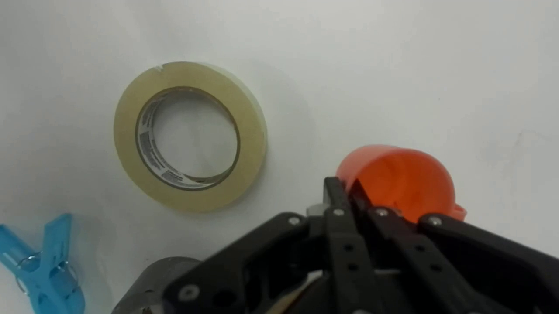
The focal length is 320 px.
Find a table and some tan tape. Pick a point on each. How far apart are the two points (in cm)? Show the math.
Table: pixel (480, 65), depth: about 23.9 cm
Tan tape: pixel (251, 144), depth: about 24.5 cm
Gap in the image plane: about 18.1 cm
Depth gap = 24.5 - 23.9 = 0.6 cm
Straight-line distance = sqrt(gap in the image plane^2 + depth gap^2) = sqrt(18.1^2 + 0.6^2) = 18.1 cm
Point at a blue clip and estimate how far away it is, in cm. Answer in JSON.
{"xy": [55, 279], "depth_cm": 29.9}
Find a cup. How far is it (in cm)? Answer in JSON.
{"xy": [406, 179], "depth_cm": 20.0}
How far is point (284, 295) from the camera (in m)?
0.117
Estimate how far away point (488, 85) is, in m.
0.243
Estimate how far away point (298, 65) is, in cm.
24.7
